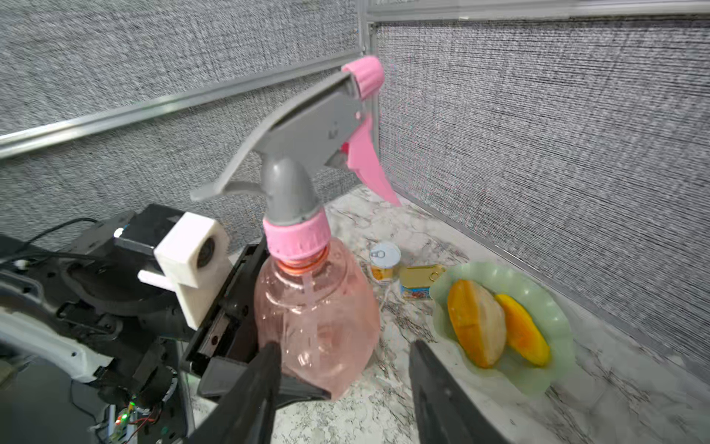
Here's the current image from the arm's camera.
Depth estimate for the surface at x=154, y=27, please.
It's roughly 485mm from the lens.
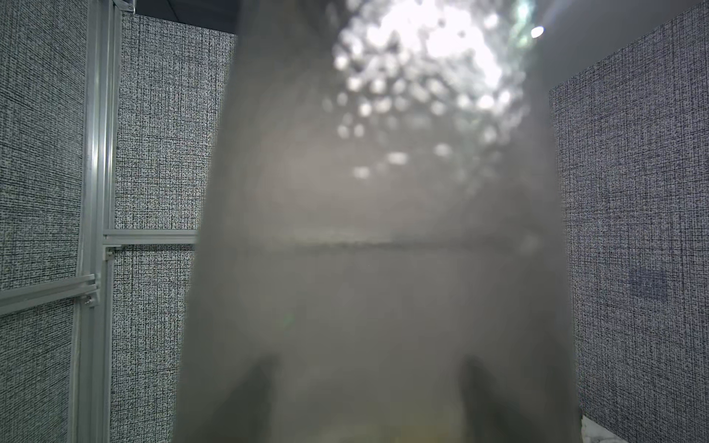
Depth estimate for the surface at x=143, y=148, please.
It's roughly 531mm from the lens.
